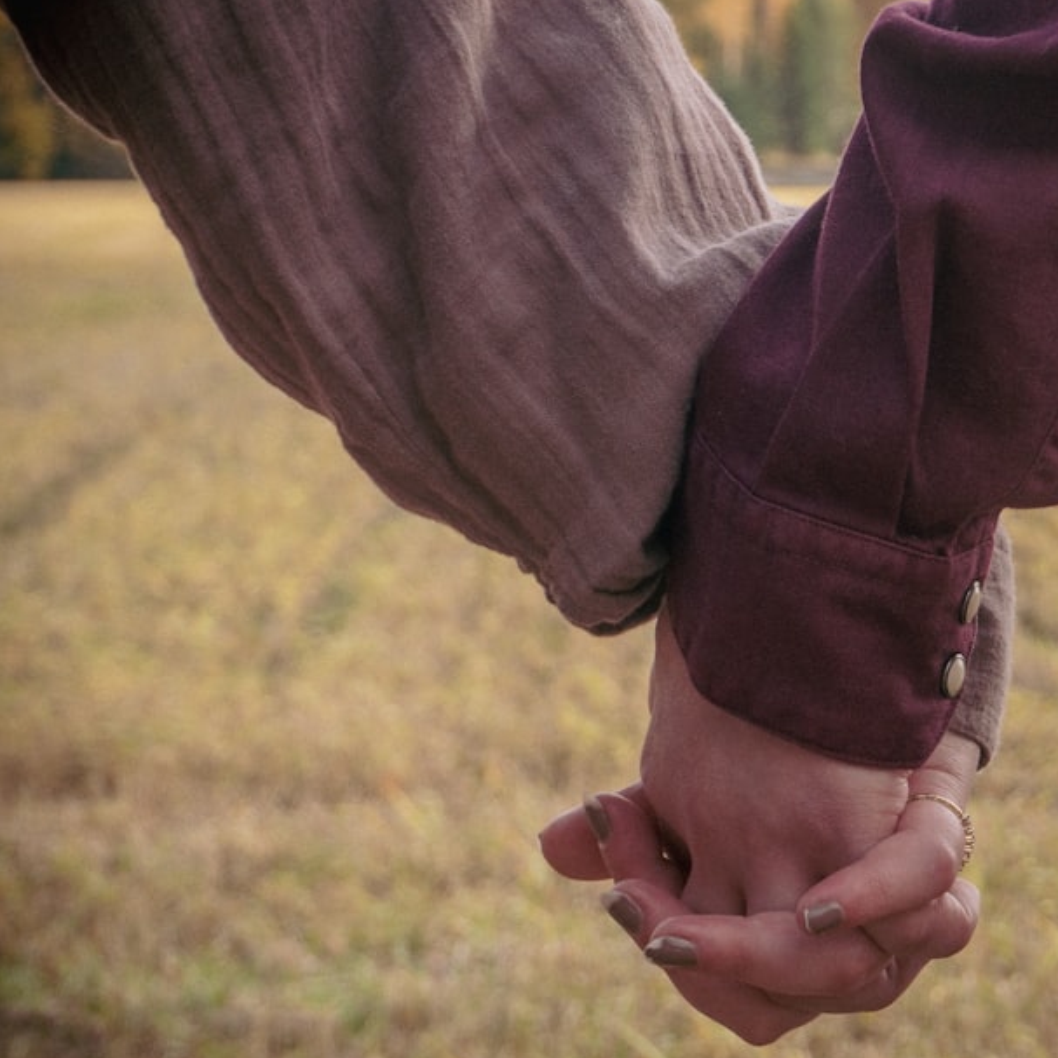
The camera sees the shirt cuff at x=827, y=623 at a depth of 58.9cm.
